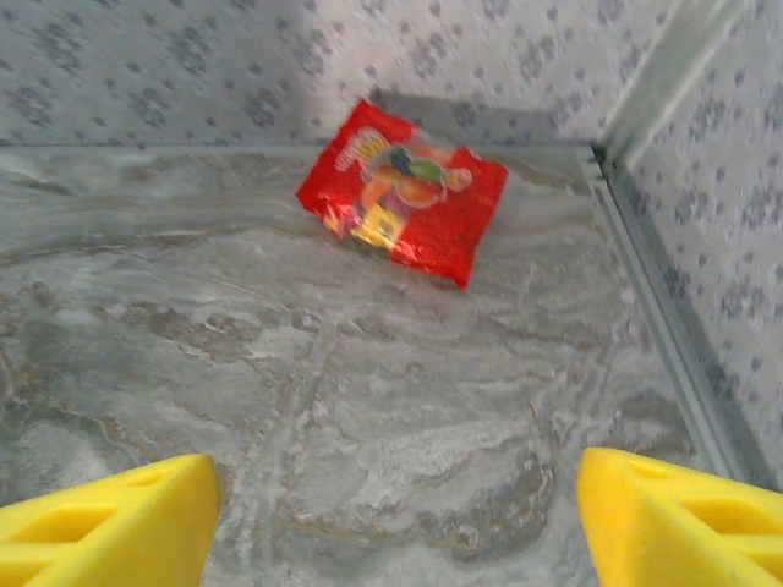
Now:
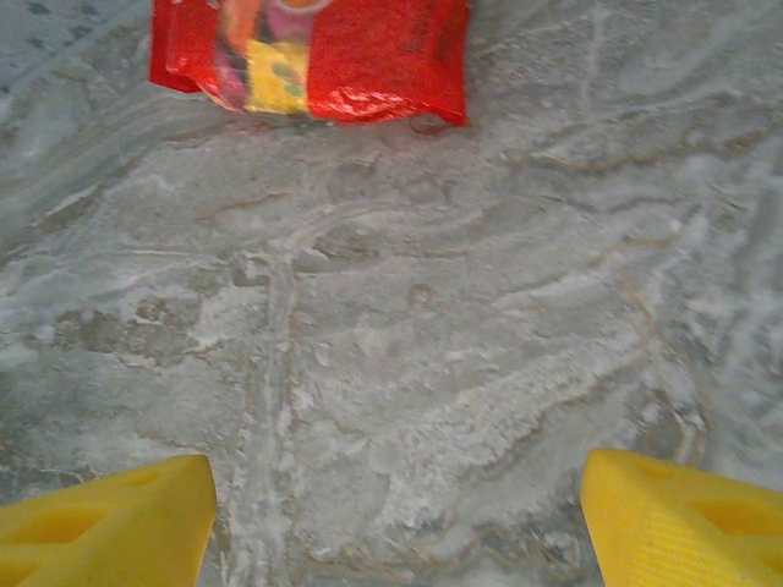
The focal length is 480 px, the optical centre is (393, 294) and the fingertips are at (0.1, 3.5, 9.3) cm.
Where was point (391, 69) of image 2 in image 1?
[444, 248]
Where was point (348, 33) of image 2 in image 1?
[429, 223]
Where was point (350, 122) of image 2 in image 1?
[406, 264]
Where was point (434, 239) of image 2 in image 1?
[430, 341]
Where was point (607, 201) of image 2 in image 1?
[523, 351]
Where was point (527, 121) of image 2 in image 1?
[491, 300]
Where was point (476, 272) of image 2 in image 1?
[449, 365]
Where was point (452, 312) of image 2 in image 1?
[430, 383]
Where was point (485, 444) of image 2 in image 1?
[434, 463]
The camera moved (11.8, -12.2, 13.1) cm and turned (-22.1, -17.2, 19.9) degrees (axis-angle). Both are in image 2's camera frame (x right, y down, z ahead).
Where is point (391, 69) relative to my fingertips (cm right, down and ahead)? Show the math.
Match in image 1: (444, 248)
Lens distortion: small
With the camera's turn undone = (444, 248) rotated by (22.1, 17.2, -19.9) degrees = (555, -15)
Parallax in x = 555 - 391 = 164 px
Pixels from centre = 555 - 393 = 162 px
Depth = (focal length × move right - pixels from centre × move ahead) / parallax = (480 × 11.8 - 162 × 13.1) / 164 = (5664 - 2122.2) / 164 = 3541.8 / 164 = 21.6 cm
Right of the camera = (x - centre x) × depth / focal length = (391 - 393) × 21.6 / 480 = -0.1 cm
Down from the camera = (y - centre y) × depth / focal length = (69 - 294) × 21.6 / 480 = -10.1 cm
Offset = (right, down, depth) - fingertips = (-0.1, -10.1, 21.6) - (0.1, 3.5, 9.3) = (-0.2, -13.6, 12.3) cm
Between the fingers? no
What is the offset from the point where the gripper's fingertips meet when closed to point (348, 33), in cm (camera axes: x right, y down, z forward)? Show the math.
Match in image 1: (429, 223)
Lens distortion: small
With the camera's turn undone = (429, 223) rotated by (22.1, 17.2, -19.9) degrees = (528, -39)
Parallax in x = 528 - 348 = 180 px
Pixels from centre = 528 - 393 = 135 px
Depth = (focal length × move right - pixels from centre × move ahead) / parallax = (480 × 11.8 - 135 × 13.1) / 180 = (5664 - 1768.5) / 180 = 3895.5 / 180 = 21.6 cm
Right of the camera ≈ -2.1 cm
Down from the camera ≈ -11.9 cm
Offset = (right, down, depth) - fingertips = (-2.1, -11.9, 21.6) - (0.1, 3.5, 9.3) = (-2.2, -15.4, 12.3) cm
Between the fingers? no
